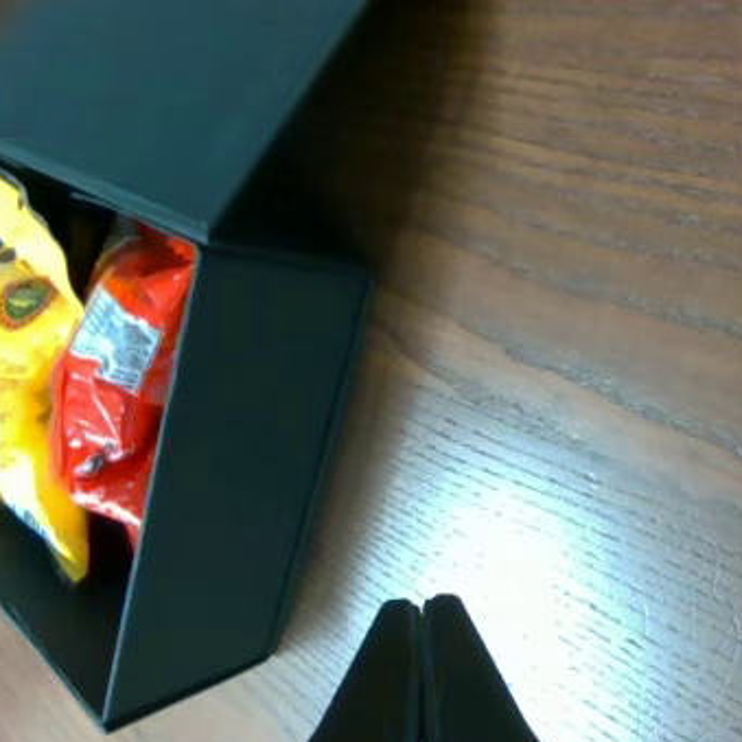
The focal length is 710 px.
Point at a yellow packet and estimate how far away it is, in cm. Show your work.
Pixel: (16, 305)
Endpoints: (15, 182), (22, 519)
Size in the image = √((22 − 15)² + (519 − 182)²) = 337 px
Real size ≈ 14.8 cm
Distance from the camera = focal length × real size ÷ size in the image = 710 × 14.8 ÷ 337 = 31.2 cm
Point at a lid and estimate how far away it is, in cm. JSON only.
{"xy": [134, 95], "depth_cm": 25.1}
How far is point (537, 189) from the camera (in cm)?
23.1
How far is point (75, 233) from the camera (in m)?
0.337
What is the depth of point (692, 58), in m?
0.201
